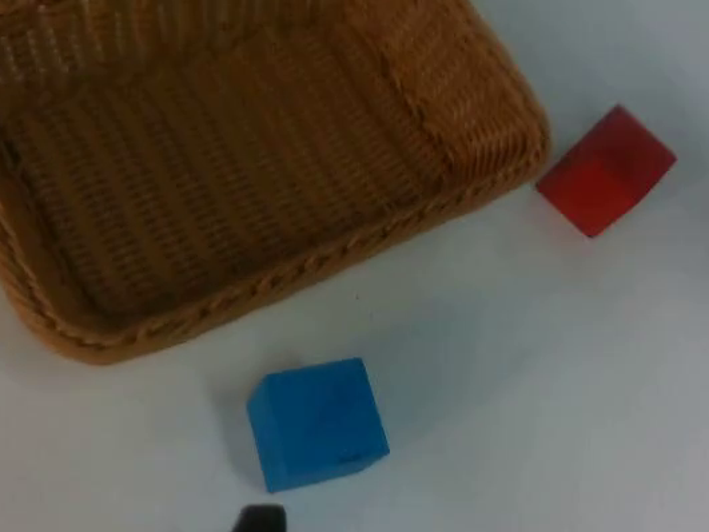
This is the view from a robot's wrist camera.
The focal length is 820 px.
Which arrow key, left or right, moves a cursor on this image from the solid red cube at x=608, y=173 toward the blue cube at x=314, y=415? left
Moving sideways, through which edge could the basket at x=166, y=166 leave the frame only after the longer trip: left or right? right
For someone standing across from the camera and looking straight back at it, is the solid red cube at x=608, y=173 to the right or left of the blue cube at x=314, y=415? left
